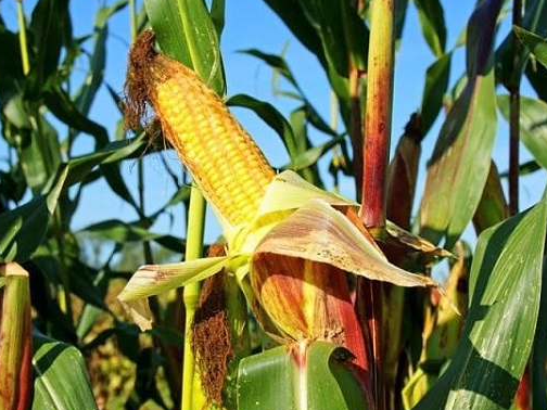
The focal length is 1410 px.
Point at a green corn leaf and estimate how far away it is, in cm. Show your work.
Location: (459, 165)
Edges: (437, 241), (485, 76)
Size in the image = sqrt((485 - 437)^2 + (241 - 76)^2) = 172 px
True size: about 13.3 cm
Distance from the camera = focal length * true size / size in the image = 1410 * 13.3 / 172 = 109.0 cm
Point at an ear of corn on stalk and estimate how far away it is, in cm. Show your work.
Location: (258, 217)
Edges: (128, 67), (366, 386)
Size in the image = sqrt((366 - 128)^2 + (386 - 67)^2) = 398 px
True size: about 23.8 cm
Distance from the camera = focal length * true size / size in the image = 1410 * 23.8 / 398 = 84.3 cm
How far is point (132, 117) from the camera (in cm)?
94.6
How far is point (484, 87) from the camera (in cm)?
110.3
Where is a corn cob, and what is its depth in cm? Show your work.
Location: (199, 130)
Edges: (134, 46), (257, 206)
Size in the image = sqrt((257 - 134)^2 + (206 - 46)^2) = 202 px
True size: about 12.7 cm
Distance from the camera = focal length * true size / size in the image = 1410 * 12.7 / 202 = 88.6 cm
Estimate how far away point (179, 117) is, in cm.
88.9
